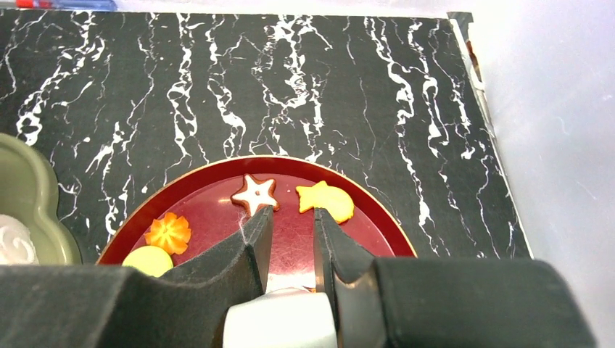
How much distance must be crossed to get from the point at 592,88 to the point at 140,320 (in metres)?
0.415

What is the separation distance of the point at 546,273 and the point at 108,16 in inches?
20.68

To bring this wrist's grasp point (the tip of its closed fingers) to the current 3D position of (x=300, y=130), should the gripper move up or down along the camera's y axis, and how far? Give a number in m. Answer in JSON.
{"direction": "up", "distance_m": 0.073}

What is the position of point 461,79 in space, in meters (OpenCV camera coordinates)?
(0.211, -0.134, 0.429)

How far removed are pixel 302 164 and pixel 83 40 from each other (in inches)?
12.78

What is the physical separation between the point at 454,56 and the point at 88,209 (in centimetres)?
49.3

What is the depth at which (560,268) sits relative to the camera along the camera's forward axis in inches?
13.48

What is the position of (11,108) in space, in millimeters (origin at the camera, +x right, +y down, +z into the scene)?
(-329, -76, 345)

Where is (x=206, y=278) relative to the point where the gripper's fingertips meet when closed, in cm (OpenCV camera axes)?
(-1.4, 0.4, -8.2)

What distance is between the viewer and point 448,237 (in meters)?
0.338

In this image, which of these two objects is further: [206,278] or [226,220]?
[226,220]

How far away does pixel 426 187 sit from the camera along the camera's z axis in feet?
1.178

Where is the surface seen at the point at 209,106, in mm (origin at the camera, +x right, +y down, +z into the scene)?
(-116, -84, 373)

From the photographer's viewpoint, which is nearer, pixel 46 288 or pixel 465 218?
pixel 46 288

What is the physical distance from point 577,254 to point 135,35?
1.890ft

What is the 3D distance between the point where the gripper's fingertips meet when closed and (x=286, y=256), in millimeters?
172

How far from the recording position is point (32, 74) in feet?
1.197

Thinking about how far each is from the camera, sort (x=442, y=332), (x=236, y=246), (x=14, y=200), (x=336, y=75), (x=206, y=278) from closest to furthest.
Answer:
(x=442, y=332) → (x=206, y=278) → (x=236, y=246) → (x=14, y=200) → (x=336, y=75)

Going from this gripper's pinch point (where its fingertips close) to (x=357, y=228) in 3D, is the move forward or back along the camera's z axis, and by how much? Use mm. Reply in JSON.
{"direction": "forward", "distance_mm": 178}

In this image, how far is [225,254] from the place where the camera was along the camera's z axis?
0.088m

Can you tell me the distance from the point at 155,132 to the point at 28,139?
0.426 ft

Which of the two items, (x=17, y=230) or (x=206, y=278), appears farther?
(x=17, y=230)

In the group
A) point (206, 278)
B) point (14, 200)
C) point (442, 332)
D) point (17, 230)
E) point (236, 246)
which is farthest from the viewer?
point (14, 200)

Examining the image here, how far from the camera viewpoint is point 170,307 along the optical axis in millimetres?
46

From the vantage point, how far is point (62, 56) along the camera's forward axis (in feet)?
1.244

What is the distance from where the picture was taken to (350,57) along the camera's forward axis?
42.4 centimetres

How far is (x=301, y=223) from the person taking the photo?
0.324 m
